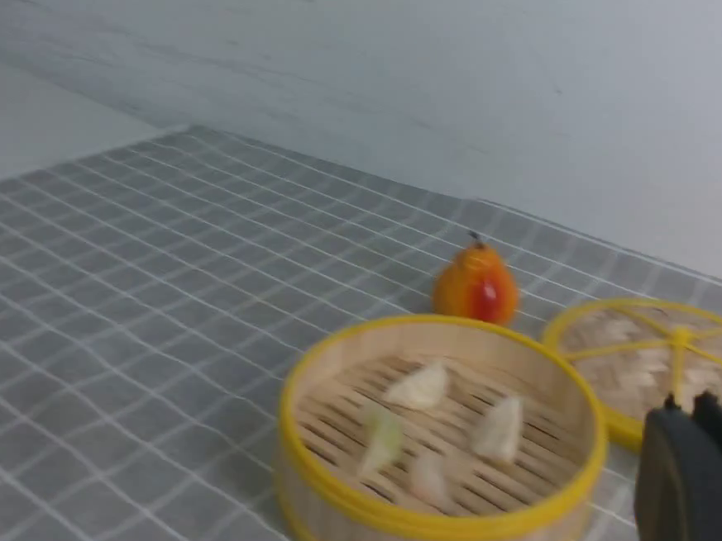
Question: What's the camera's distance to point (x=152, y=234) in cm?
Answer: 81.2 cm.

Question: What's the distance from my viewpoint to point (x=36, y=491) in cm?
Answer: 49.6 cm.

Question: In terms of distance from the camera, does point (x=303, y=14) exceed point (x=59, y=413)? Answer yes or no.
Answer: Yes.

